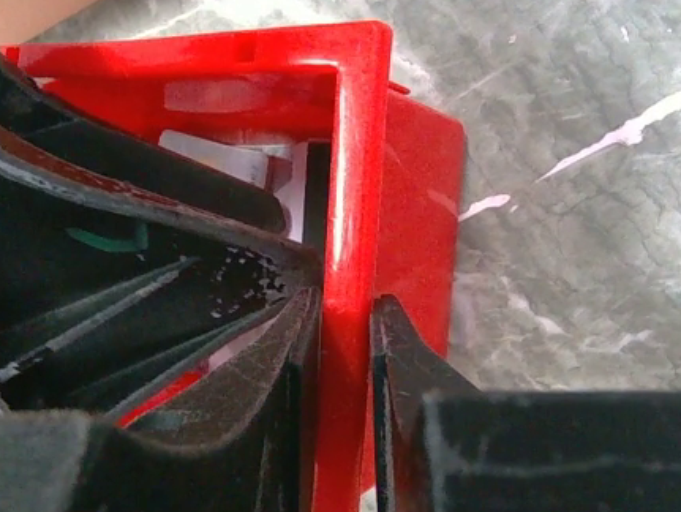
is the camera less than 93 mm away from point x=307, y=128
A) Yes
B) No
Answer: B)
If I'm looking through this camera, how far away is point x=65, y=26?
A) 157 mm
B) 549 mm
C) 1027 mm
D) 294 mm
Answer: D)
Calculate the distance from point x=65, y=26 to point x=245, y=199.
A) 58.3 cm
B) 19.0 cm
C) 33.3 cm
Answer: B)
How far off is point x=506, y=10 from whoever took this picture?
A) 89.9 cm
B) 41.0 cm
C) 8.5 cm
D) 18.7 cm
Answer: D)
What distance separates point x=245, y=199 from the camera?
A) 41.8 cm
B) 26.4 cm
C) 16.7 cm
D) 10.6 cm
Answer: C)
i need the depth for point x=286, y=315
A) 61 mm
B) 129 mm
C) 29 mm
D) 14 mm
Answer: B)
